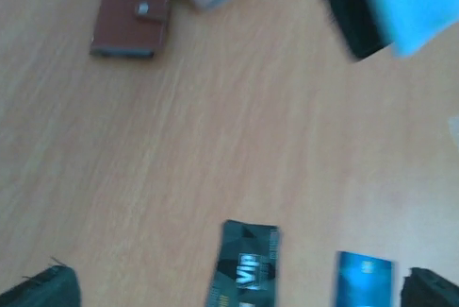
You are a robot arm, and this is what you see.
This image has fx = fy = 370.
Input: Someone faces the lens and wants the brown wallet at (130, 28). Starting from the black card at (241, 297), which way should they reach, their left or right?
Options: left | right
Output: right
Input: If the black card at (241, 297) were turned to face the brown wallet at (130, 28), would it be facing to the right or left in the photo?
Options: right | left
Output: left
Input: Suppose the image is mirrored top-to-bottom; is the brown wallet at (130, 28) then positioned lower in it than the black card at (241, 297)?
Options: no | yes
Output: yes
